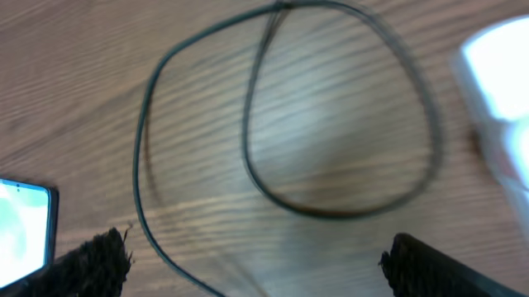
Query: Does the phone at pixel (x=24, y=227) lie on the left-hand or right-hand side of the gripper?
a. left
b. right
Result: a.
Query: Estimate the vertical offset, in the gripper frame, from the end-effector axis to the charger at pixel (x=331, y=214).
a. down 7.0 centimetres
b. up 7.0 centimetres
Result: a.
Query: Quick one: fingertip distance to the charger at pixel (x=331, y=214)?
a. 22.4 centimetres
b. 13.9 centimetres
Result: b.
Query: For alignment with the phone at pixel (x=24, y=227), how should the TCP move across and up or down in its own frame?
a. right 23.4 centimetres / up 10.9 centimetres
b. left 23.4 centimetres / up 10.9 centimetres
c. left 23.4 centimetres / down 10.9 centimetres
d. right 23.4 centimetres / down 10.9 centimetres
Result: c.
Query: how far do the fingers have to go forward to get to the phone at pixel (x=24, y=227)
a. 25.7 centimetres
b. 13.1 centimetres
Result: b.
